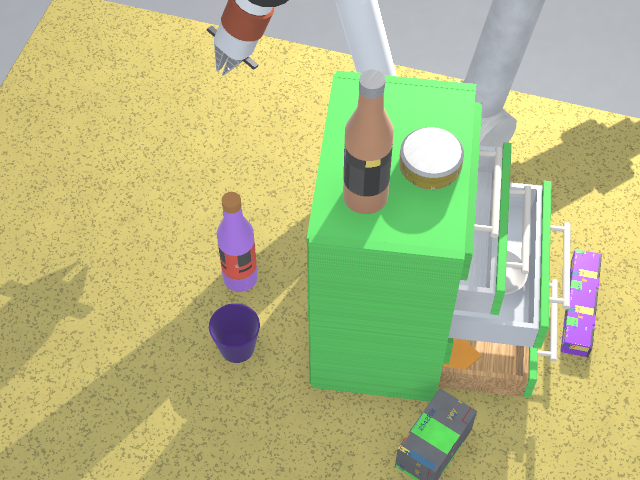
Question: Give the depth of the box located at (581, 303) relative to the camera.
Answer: 1.82 metres

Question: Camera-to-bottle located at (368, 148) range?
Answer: 1.33 metres

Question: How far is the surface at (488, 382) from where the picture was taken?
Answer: 1.73 metres

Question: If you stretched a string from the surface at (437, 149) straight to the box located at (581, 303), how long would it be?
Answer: 0.51 metres

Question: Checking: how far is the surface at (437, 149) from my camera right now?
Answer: 1.46 metres

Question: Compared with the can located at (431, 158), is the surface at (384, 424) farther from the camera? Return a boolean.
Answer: true

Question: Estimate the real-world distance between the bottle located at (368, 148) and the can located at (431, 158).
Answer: 0.15 metres

